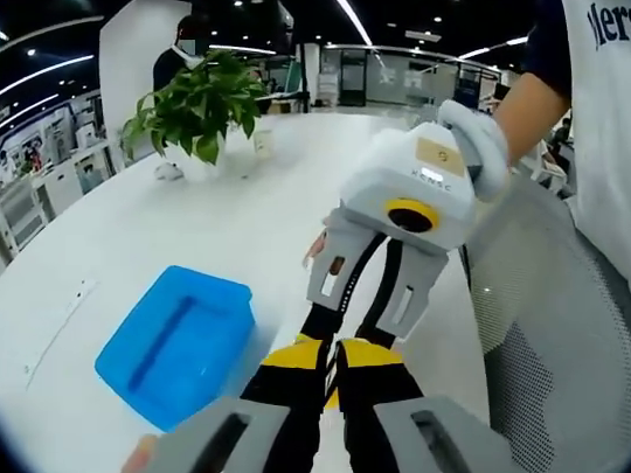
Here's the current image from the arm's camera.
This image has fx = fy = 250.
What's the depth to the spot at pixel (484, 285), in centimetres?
It's roughly 28.7cm from the lens.
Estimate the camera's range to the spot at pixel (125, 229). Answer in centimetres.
I'd say 42.7cm.
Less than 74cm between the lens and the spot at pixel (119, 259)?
yep
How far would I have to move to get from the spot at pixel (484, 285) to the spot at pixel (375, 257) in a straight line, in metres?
Looks like 0.170m.
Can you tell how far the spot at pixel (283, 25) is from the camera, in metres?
Around 1.234m.
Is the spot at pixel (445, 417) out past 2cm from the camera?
yep
